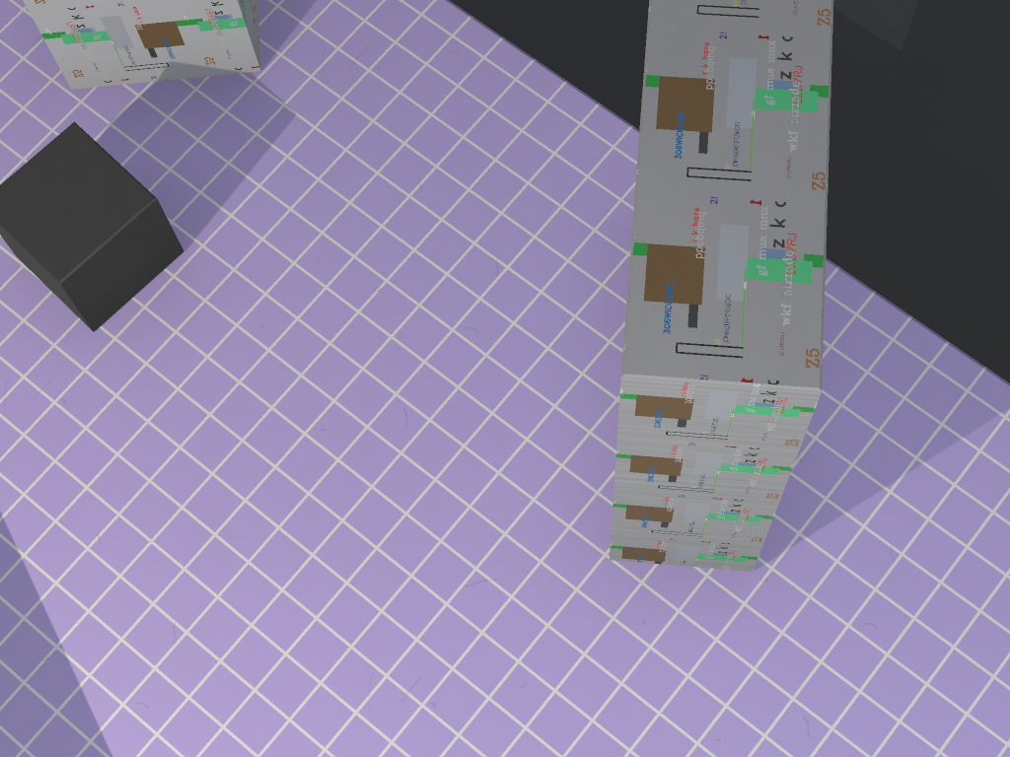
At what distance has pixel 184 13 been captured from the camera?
731mm

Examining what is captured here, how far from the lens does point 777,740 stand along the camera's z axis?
664mm

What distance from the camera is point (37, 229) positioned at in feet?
2.287

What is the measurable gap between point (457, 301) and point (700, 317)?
9.75 inches

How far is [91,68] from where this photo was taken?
765mm

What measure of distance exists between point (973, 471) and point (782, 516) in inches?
3.18

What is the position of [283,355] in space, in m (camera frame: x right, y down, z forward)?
(-0.094, -0.010, 0.730)

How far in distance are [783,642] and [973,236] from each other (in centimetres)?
37.8

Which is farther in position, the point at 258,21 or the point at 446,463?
the point at 258,21

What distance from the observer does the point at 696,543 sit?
656 millimetres

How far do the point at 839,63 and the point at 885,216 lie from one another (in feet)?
0.429

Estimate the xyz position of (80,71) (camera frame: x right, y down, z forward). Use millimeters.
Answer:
(-190, -138, 766)

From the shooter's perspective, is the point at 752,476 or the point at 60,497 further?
the point at 60,497

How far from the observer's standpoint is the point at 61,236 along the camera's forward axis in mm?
696

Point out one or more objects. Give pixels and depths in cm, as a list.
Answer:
- block (85, 226): 69.7 cm

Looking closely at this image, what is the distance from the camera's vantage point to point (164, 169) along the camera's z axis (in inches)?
30.08

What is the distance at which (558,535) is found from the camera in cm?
69.7
